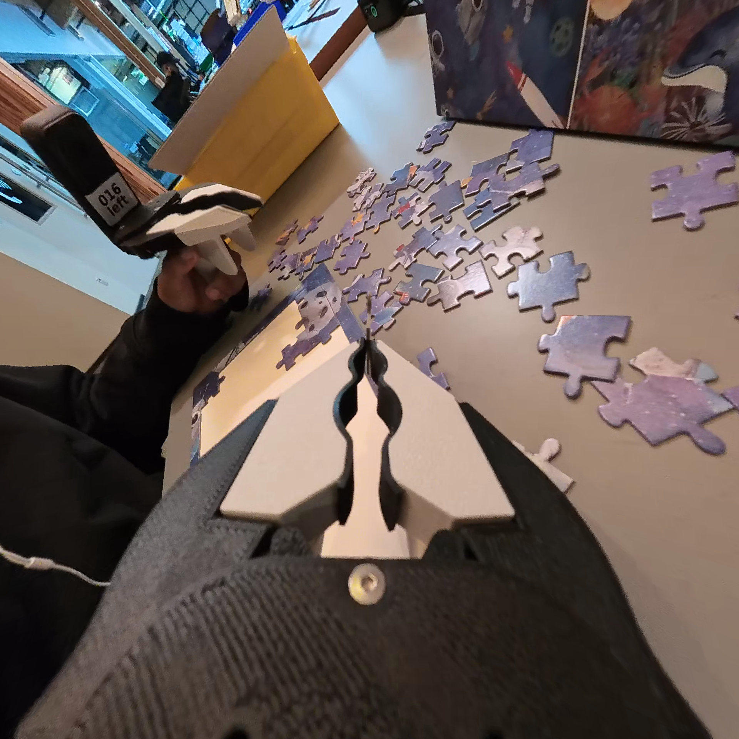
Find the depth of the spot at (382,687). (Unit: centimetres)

4.0 centimetres.

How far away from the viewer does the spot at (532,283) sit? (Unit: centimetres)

17.0 centimetres.

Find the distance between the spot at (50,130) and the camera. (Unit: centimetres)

23.5 centimetres.

